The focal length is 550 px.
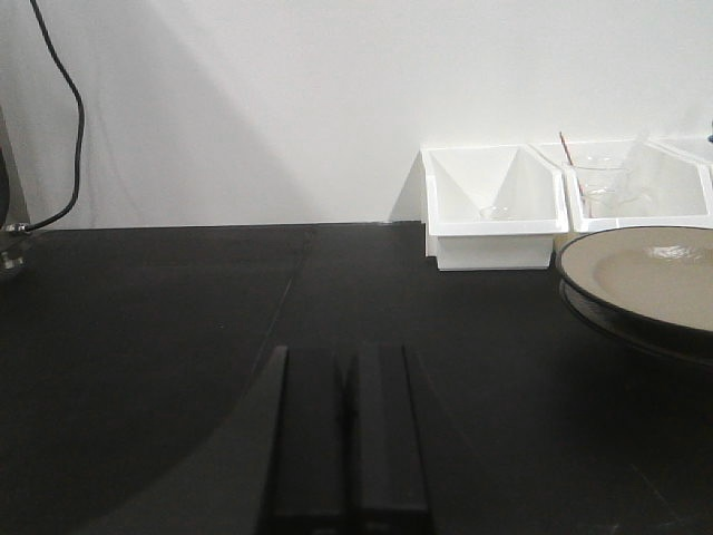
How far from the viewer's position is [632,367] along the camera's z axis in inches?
18.27

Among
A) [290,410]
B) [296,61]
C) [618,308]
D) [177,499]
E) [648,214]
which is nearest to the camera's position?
[177,499]

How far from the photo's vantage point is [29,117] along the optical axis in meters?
0.869

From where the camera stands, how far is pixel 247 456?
7.9cm

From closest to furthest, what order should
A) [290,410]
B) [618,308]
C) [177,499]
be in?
[177,499], [290,410], [618,308]

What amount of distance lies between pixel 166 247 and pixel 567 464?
2.049 feet

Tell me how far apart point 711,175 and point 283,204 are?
0.574m

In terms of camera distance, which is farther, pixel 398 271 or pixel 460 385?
pixel 398 271

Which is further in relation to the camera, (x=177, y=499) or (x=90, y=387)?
(x=90, y=387)

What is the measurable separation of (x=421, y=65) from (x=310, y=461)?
778 mm

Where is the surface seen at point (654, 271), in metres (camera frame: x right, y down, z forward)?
(0.288, 0.026, 0.515)

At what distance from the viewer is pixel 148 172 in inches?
34.93

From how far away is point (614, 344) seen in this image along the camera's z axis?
50.0cm

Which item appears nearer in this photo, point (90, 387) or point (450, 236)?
point (90, 387)

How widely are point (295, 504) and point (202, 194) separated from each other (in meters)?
0.855

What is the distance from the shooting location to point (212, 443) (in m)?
0.084

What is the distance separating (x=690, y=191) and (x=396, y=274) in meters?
0.354

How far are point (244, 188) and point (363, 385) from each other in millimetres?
811

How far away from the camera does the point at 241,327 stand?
57.0 cm

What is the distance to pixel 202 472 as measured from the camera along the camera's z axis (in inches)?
2.97

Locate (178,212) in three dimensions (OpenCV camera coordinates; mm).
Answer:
(-270, -51, 908)

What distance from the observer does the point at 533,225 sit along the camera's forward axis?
0.622m

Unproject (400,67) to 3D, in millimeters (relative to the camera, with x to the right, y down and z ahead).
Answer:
(83, -255, 798)
